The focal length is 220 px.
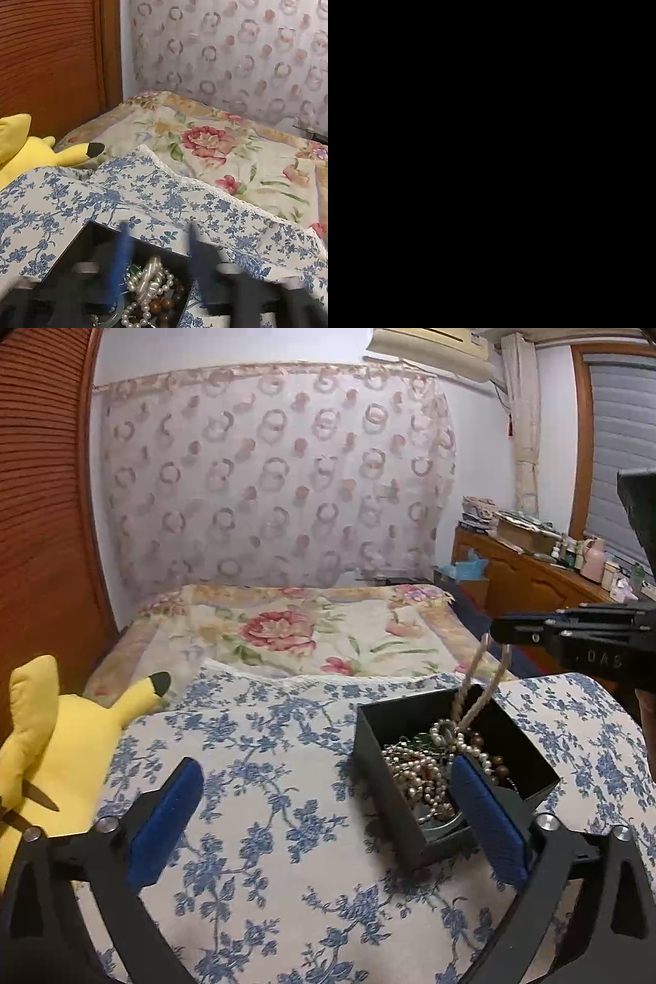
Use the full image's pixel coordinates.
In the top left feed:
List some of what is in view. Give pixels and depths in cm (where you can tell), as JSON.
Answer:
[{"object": "metal bangle", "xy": [107, 323]}, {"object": "plush", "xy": [13, 162], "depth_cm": 50.3}]

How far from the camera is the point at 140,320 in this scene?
166mm

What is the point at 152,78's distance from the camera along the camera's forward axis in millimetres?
2058

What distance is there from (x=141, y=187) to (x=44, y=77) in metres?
0.67

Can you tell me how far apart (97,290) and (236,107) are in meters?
2.02

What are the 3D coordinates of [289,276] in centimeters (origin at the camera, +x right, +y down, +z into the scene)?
(16.2, 14.0, 21.1)

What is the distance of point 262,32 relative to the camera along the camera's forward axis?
1377 mm

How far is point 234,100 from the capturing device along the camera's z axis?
1835mm

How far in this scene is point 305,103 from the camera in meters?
1.52

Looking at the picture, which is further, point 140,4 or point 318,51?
point 140,4

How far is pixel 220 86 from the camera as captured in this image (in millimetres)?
1816

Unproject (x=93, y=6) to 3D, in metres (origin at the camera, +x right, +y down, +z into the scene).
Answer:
(-0.360, -0.839, 0.860)

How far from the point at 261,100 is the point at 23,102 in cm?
177.9

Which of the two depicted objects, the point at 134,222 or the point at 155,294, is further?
the point at 134,222

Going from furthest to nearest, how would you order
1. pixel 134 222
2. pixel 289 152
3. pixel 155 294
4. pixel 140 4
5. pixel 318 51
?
pixel 140 4 > pixel 318 51 > pixel 289 152 > pixel 134 222 > pixel 155 294

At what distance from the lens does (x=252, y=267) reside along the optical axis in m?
0.23

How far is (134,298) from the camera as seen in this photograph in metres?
0.19
